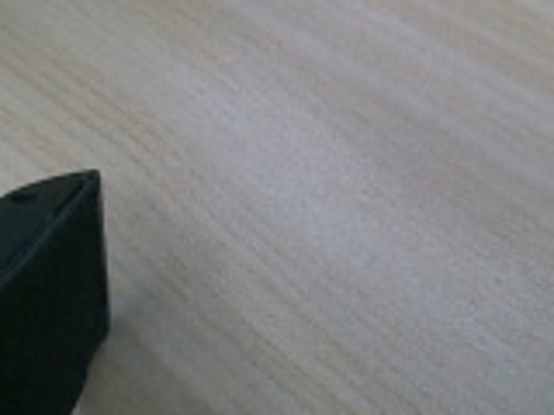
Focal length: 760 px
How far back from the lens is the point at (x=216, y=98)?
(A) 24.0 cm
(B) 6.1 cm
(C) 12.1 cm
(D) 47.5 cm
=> C
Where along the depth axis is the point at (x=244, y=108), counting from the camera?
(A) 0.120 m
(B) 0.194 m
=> A
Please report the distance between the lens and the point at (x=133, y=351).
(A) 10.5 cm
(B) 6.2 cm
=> A
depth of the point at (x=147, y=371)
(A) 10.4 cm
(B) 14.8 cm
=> A
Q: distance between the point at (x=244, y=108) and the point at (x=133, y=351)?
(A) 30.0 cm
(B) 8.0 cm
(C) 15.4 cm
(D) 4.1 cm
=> D
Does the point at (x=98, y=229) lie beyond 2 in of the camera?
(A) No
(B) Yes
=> B
